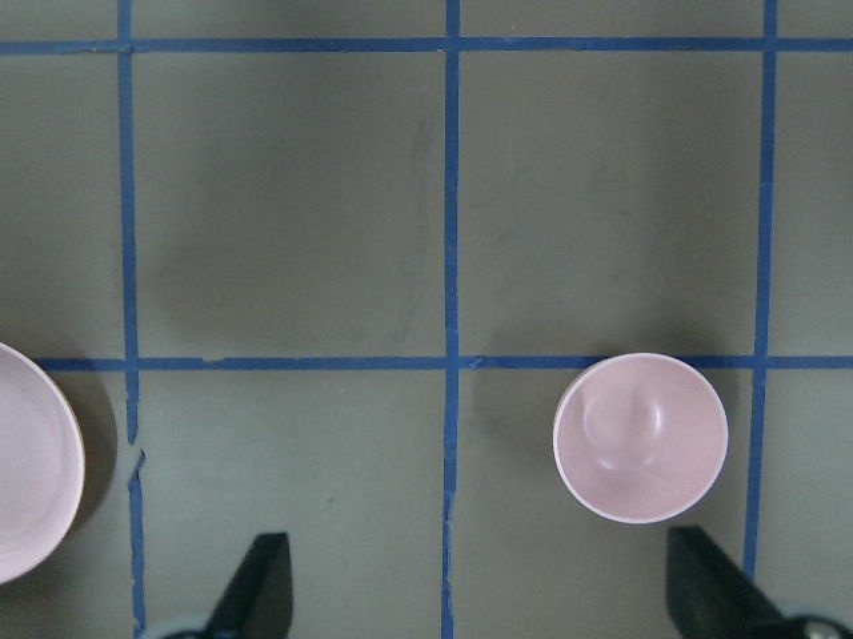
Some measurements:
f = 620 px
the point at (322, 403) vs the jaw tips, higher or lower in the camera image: Higher.
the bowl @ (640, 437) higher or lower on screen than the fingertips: Higher.
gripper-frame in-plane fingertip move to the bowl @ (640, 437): Right: 14.6 cm; down: 6.3 cm.
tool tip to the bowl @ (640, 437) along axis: 30.8 cm.
